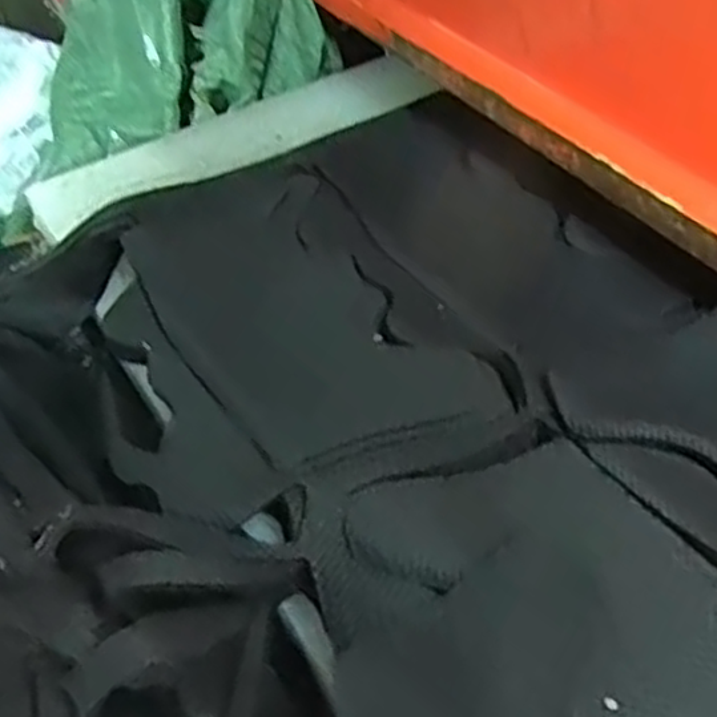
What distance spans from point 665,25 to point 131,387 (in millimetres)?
359

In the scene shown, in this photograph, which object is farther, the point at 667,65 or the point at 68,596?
the point at 667,65

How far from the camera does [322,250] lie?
612 millimetres

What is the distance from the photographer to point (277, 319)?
0.569 m

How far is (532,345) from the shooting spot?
52.0 cm

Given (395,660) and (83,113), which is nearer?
(395,660)

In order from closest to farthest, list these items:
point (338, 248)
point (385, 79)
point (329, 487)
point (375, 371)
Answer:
point (329, 487)
point (375, 371)
point (338, 248)
point (385, 79)

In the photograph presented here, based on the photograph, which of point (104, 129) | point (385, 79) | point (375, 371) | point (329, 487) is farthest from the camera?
point (104, 129)

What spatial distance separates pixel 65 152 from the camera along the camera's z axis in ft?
2.695

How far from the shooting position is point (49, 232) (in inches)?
28.48

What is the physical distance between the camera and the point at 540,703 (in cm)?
39.6

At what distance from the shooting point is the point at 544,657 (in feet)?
1.340

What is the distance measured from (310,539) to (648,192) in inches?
10.67

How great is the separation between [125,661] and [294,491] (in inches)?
4.36

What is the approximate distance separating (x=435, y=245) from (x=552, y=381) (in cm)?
14.5

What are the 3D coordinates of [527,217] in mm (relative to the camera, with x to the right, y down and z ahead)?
(110, -92, 602)

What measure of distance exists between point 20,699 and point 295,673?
122 mm

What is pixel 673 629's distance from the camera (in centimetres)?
41.0

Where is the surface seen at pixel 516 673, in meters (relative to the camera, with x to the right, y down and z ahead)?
(0.067, 0.133, 0.405)

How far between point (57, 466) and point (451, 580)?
32.7 centimetres

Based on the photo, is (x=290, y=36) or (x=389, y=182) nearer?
(x=389, y=182)

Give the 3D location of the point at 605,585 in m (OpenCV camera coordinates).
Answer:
(0.111, 0.102, 0.427)

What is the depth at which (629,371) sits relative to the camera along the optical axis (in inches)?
19.66
